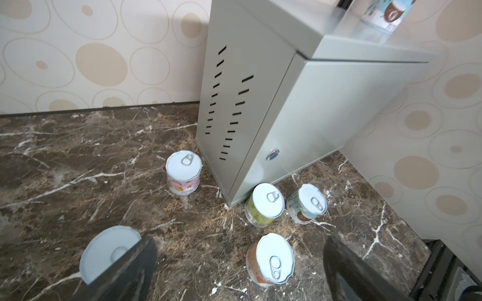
distance from camera to the can lid at x=118, y=238? Measure in millimeters.
~257 millimeters
For a two-finger grasp, how wide is the pink-labelled can at x=183, y=163? Measure in millimeters.
~68 millimeters
